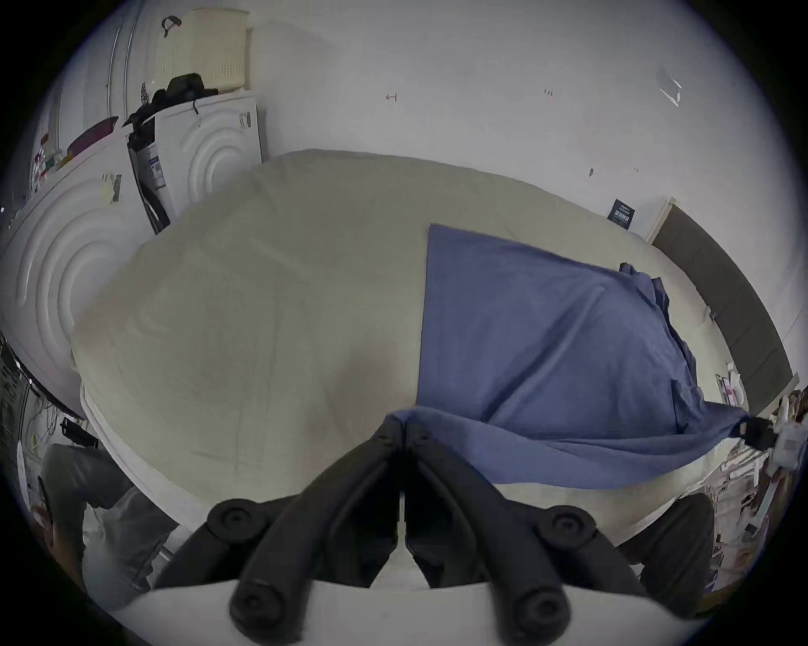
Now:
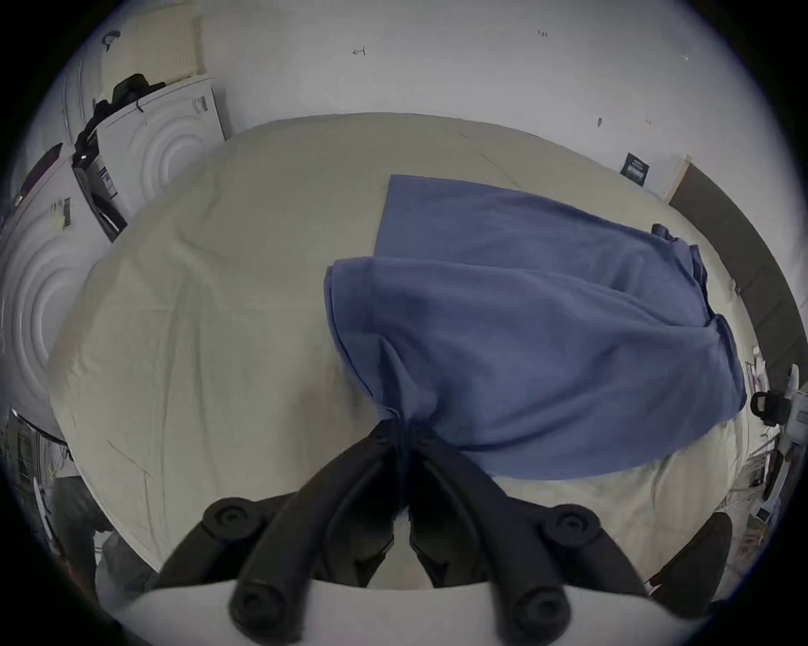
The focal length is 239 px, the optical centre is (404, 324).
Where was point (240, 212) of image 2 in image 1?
[318, 231]
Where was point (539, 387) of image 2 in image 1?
[523, 353]
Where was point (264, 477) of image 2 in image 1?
[372, 392]
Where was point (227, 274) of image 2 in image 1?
[325, 274]
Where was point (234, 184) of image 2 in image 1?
[300, 206]
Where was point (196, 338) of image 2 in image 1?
[307, 312]
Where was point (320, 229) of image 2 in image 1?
[389, 255]
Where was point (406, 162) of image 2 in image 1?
[437, 212]
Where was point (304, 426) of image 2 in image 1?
[398, 362]
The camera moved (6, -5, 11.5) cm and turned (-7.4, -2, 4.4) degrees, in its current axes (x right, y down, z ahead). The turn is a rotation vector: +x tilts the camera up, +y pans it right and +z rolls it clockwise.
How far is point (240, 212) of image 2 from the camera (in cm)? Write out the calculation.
In image 1: (318, 231)
Lens distortion: too large to triangulate
Depth by eye ≈ 22.9 cm
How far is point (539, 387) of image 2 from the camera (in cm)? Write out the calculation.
In image 1: (523, 353)
Lens distortion: too large to triangulate
Depth by eye ≈ 13.3 cm
